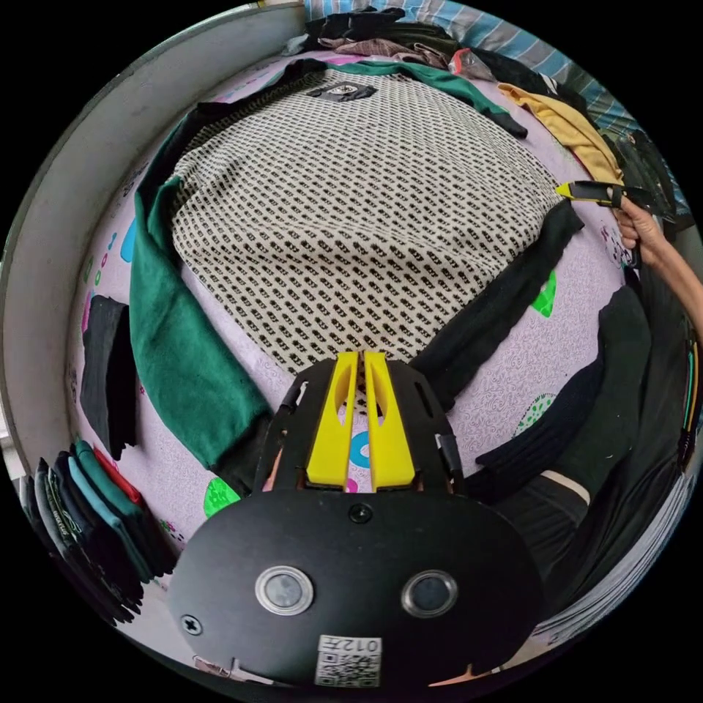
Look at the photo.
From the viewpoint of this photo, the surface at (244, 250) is 13.5 centimeters away.
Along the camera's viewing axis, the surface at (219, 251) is 13.7 centimeters out.
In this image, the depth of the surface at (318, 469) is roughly 6.3 centimeters.
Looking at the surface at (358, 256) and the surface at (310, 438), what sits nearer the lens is the surface at (310, 438).
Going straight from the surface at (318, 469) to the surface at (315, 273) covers 12.2 centimeters.
